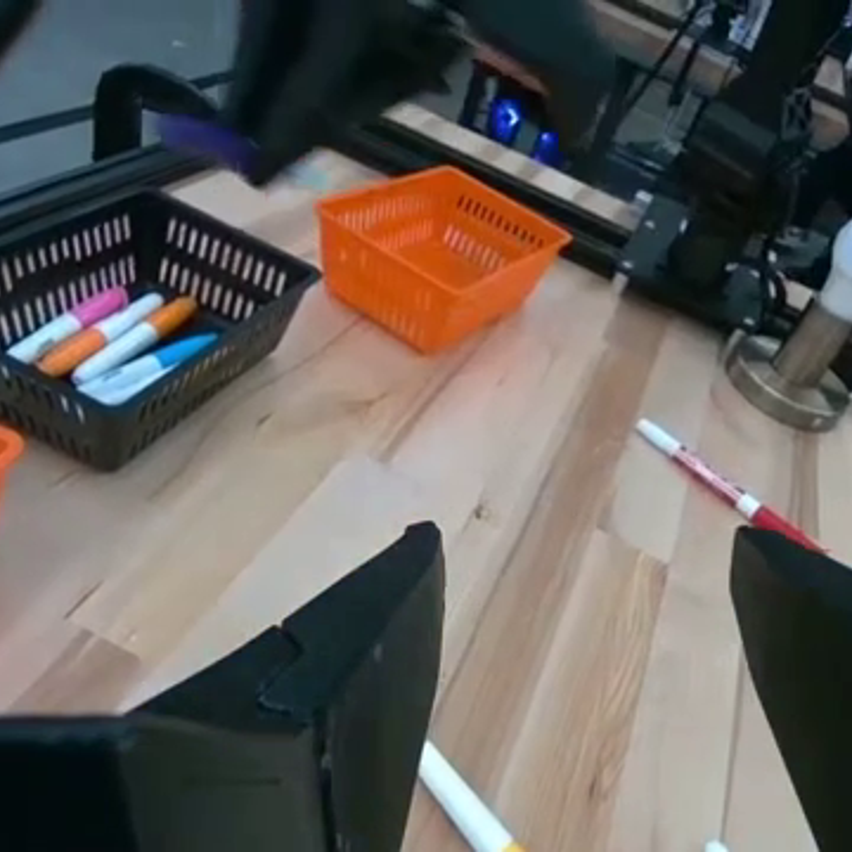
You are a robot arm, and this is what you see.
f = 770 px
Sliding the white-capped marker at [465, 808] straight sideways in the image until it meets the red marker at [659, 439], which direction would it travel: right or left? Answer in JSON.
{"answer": "right"}
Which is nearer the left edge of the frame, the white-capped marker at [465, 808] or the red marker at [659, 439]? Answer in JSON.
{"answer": "the white-capped marker"}
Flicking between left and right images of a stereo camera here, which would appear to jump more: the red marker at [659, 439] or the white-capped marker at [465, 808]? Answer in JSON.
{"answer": "the white-capped marker"}
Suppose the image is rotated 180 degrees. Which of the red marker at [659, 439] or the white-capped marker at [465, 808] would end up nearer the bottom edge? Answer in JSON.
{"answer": "the red marker"}
